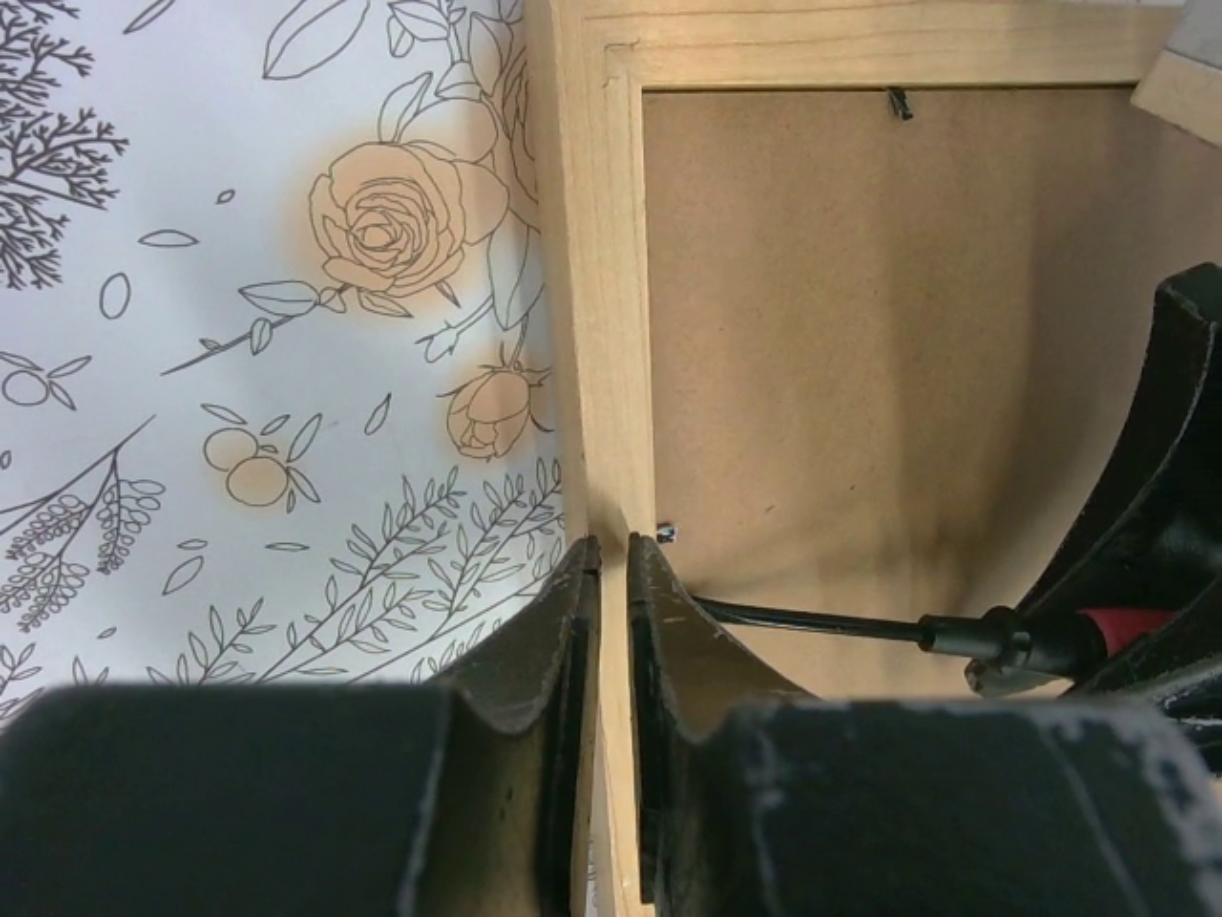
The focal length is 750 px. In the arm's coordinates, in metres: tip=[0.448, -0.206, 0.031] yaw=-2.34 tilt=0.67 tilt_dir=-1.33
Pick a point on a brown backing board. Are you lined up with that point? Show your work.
Brown backing board: at (902, 310)
Where the gripper would land if it went straight down: (583, 529)
Offset right in the image: about 0.080 m
Offset up in the image: about 0.044 m
Image right, in the arm's axes = (cos(yaw), sin(yaw)) = (cos(-2.34), sin(-2.34)) = (-0.696, -0.718)
Image up, in the arm's axes = (-sin(yaw), cos(yaw)) = (0.718, -0.696)
Move = offset right * image right + offset up * image up = 0.080 * (-0.696, -0.718) + 0.044 * (0.718, -0.696) = (-0.024, -0.088) m
Goal = tip + move = (0.448, -0.206) + (-0.024, -0.088) = (0.424, -0.294) m
Length of the move = sqrt((-0.024)^2 + (-0.088)^2) = 0.091 m
Lined up (within 0.02 m)? 0.091 >= 0.02, so no
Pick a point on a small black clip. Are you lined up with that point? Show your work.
Small black clip: at (898, 96)
Where the gripper would land if it went straight down: (583, 529)
Offset right in the image: about 0.070 m
Offset up in the image: about 0.090 m
Image right, in the arm's axes = (cos(yaw), sin(yaw)) = (cos(-2.34), sin(-2.34)) = (-0.696, -0.718)
Image up, in the arm's axes = (-sin(yaw), cos(yaw)) = (0.718, -0.696)
Move = offset right * image right + offset up * image up = 0.070 * (-0.696, -0.718) + 0.090 * (0.718, -0.696) = (0.016, -0.113) m
Goal = tip + move = (0.448, -0.206) + (0.016, -0.113) = (0.464, -0.319) m
Length of the move = sqrt(0.016^2 + (-0.113)^2) = 0.114 m
Lined up (within 0.02 m)? 0.114 >= 0.02, so no
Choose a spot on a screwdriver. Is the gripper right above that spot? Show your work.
Screwdriver: at (1051, 644)
Where the gripper would land if it went straight down: (583, 529)
Offset right in the image: about 0.107 m
Offset up in the image: about -0.034 m
Image right, in the arm's axes = (cos(yaw), sin(yaw)) = (cos(-2.34), sin(-2.34)) = (-0.696, -0.718)
Image up, in the arm's axes = (-sin(yaw), cos(yaw)) = (0.718, -0.696)
Move = offset right * image right + offset up * image up = 0.107 * (-0.696, -0.718) + (-0.034) * (0.718, -0.696) = (-0.099, -0.053) m
Goal = tip + move = (0.448, -0.206) + (-0.099, -0.053) = (0.349, -0.259) m
Length of the move = sqrt((-0.099)^2 + (-0.053)^2) = 0.112 m
Lined up (within 0.02 m)? 0.112 >= 0.02, so no
